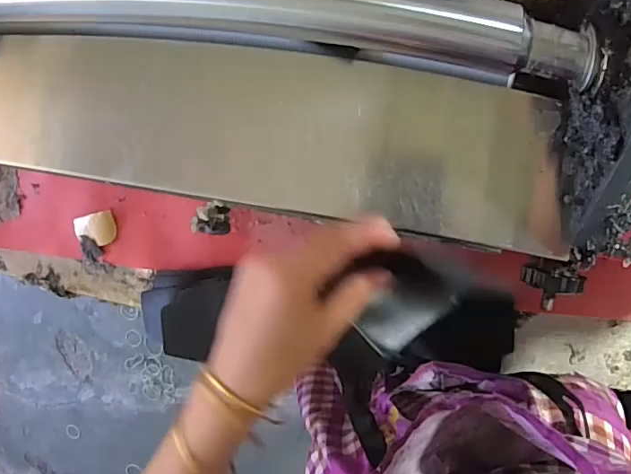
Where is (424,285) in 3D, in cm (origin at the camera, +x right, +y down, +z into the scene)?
(6.7, 2.9, 33.3)

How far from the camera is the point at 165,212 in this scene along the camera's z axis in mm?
550

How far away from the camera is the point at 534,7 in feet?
1.13

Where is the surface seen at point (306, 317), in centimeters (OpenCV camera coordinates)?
(-0.5, 4.4, 29.6)

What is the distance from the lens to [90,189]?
560 mm

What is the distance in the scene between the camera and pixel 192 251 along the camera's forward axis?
21.75 inches

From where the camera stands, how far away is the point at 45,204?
1.854 ft

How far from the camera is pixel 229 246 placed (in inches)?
21.43

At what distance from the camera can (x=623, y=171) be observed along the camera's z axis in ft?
0.86

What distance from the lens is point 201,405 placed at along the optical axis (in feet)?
0.99

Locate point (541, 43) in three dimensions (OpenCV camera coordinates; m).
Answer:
(0.130, -0.110, 0.283)

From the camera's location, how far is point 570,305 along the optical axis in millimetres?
515
